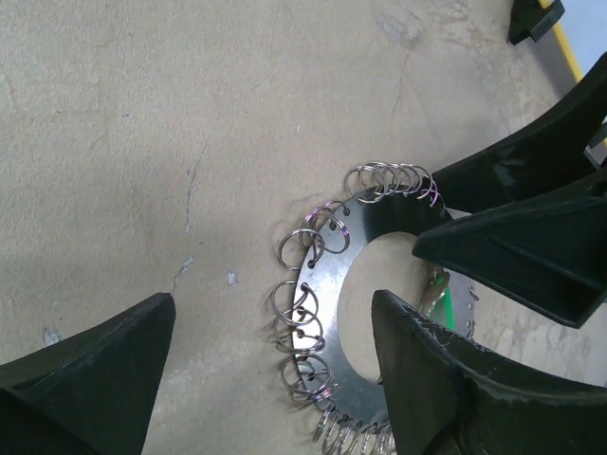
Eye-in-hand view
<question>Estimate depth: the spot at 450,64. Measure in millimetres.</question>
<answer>291 mm.</answer>
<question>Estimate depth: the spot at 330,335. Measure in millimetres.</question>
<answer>208 mm.</answer>
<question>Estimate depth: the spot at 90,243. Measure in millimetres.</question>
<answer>142 mm.</answer>
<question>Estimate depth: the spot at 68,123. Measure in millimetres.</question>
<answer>139 mm.</answer>
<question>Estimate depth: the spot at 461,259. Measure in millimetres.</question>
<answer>199 mm.</answer>
